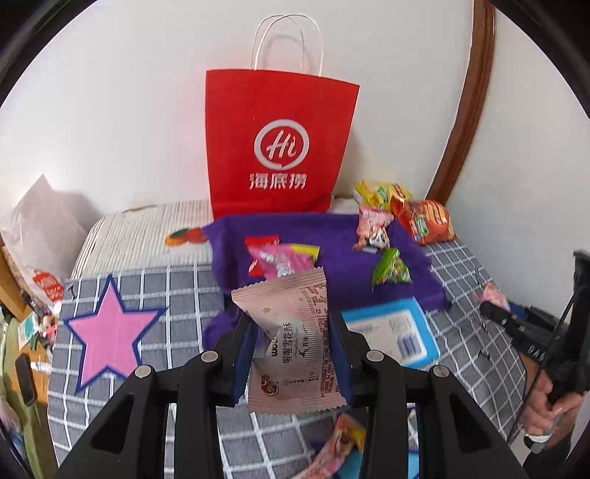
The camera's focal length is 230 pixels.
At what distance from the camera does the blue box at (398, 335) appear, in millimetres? approximately 220 millimetres
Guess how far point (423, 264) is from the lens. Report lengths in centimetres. approximately 34.8 centimetres
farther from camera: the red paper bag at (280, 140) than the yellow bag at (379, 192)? no
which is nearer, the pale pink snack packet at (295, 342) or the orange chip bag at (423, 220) the pale pink snack packet
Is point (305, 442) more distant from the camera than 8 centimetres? yes
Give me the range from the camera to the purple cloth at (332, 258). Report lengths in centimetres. approximately 37.2 centimetres
